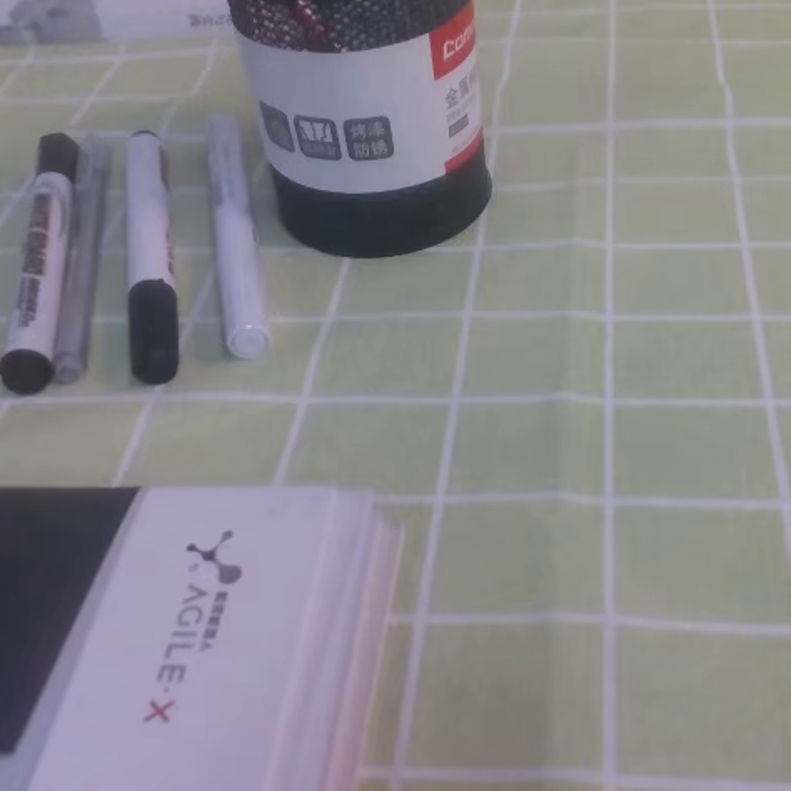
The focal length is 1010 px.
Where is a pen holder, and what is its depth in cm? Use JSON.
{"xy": [362, 124], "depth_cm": 32.1}
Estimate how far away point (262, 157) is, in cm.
41.3
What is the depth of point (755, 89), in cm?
42.7
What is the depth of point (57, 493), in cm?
27.4
